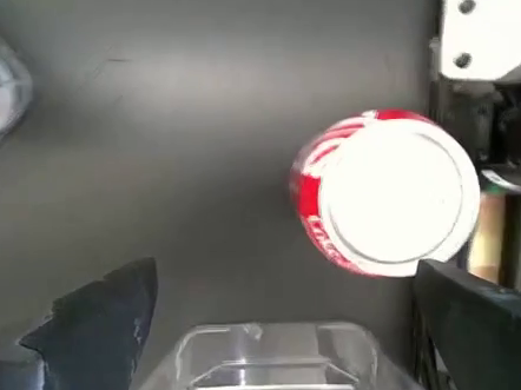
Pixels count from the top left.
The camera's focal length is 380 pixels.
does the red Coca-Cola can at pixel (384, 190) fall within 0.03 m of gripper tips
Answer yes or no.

no

